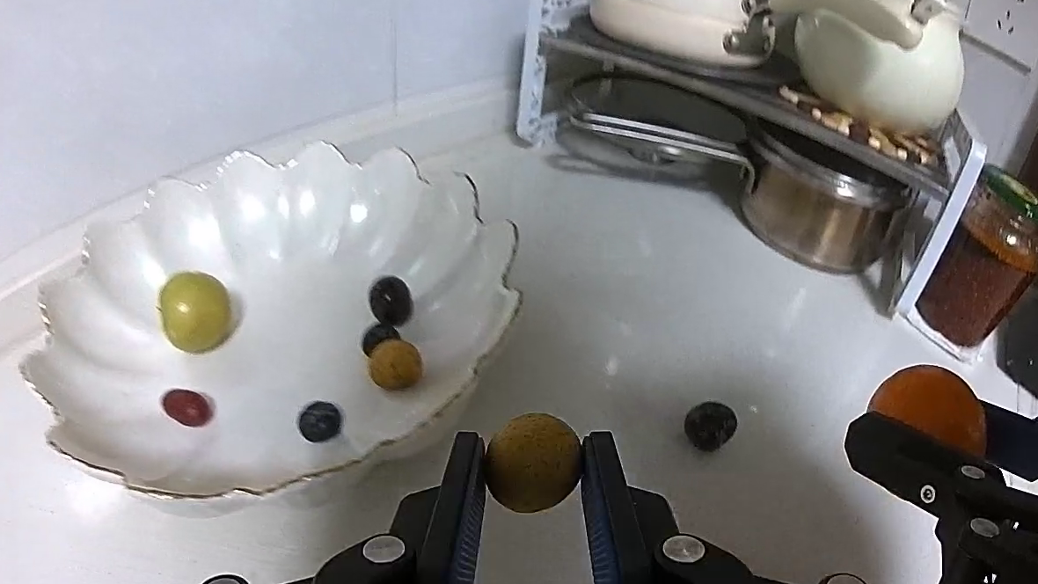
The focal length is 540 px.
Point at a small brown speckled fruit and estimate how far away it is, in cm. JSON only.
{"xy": [536, 452], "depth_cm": 11.2}
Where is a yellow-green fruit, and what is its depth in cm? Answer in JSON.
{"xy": [193, 302], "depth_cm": 26.1}
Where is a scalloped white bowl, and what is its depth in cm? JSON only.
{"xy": [296, 238], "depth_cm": 35.8}
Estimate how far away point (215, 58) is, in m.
0.317
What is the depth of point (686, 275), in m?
0.403
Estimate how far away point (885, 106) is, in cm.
33.6
